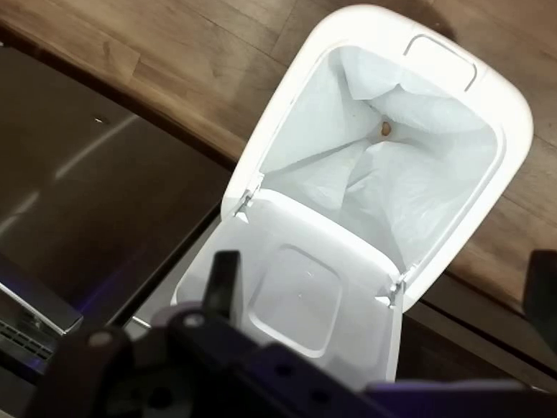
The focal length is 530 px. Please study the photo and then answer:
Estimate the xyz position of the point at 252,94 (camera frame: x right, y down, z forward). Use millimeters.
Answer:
(-61, -269, 1250)

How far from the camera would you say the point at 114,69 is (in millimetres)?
1305

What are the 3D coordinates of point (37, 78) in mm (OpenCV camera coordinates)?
(-506, -274, 1127)

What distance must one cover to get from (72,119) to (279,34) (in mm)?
482

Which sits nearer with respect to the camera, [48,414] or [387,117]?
[48,414]

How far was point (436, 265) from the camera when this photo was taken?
2.356ft

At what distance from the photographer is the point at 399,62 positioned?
0.641 m

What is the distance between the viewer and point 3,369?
1.630 feet

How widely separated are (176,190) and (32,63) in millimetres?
476

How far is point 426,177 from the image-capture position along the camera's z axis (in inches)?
33.72

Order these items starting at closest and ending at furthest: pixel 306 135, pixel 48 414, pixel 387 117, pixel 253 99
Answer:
pixel 48 414 → pixel 306 135 → pixel 387 117 → pixel 253 99

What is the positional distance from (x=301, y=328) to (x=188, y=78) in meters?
0.838

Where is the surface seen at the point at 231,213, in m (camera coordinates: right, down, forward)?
(-0.065, 0.006, 0.726)

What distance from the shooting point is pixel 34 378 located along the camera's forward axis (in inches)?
20.02

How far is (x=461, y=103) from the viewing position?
703 mm

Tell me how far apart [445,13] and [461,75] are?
1.768ft

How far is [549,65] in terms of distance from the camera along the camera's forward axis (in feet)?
3.547

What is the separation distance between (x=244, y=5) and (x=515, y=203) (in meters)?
0.759

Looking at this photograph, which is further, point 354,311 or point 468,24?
point 468,24

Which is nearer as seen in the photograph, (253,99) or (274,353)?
(274,353)

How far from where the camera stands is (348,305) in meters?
0.674

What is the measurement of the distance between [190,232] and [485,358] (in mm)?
596

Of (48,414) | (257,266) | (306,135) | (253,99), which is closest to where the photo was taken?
(48,414)
